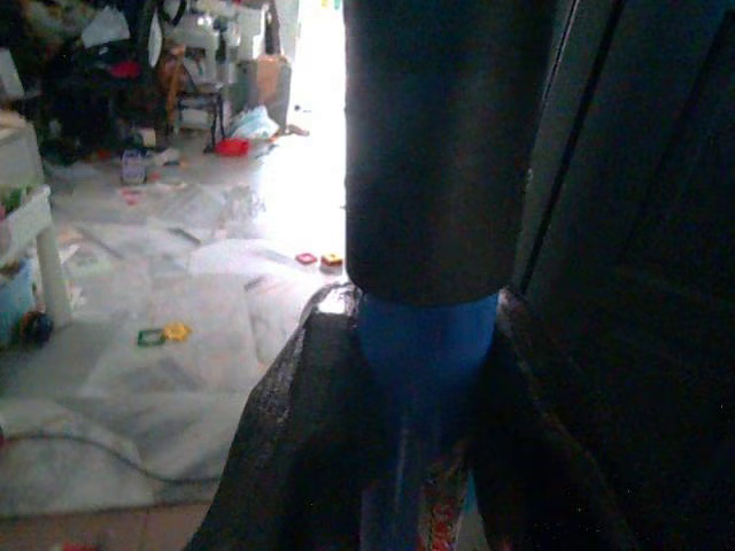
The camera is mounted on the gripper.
<question>Give the depth of the blue handle at (418, 389) relative to the camera. I need it in m. Tell me briefly.</question>
<answer>From where the picture was taken, the blue handle at (418, 389) is about 0.065 m away.</answer>
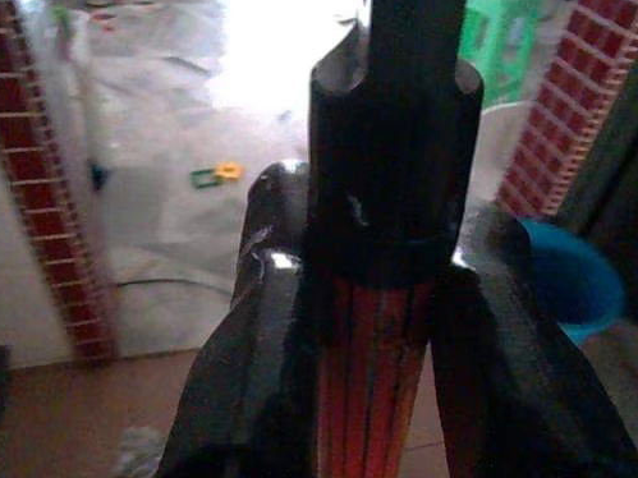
<question>Give the depth of the red handle at (365, 416) relative to the camera. I need it in m. Tell me briefly.</question>
<answer>From where the picture was taken, the red handle at (365, 416) is about 0.100 m away.</answer>
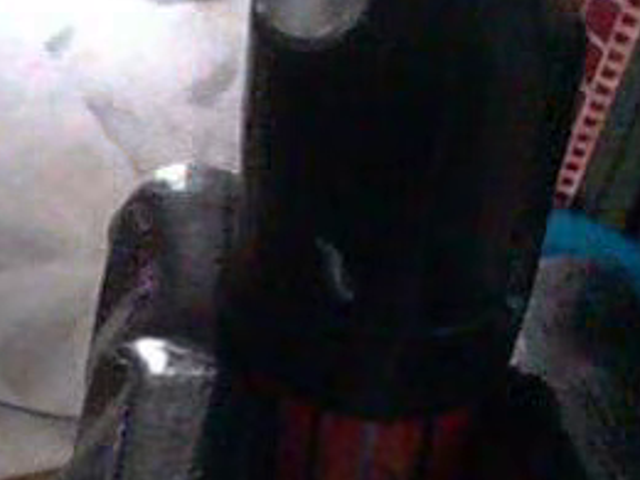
<question>Give the depth of the spot at pixel (468, 331) relative to the camera. I need it in m. Tell me briefly.</question>
<answer>From where the picture was taken, the spot at pixel (468, 331) is about 0.074 m away.</answer>
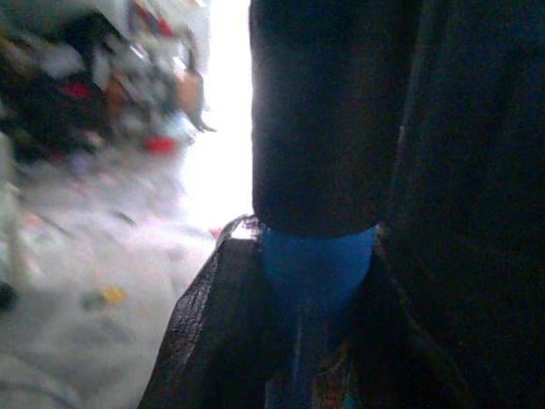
<question>Give the depth of the blue handle at (314, 299) relative to the camera. I need it in m. Tell me briefly.</question>
<answer>From where the picture was taken, the blue handle at (314, 299) is about 0.066 m away.</answer>
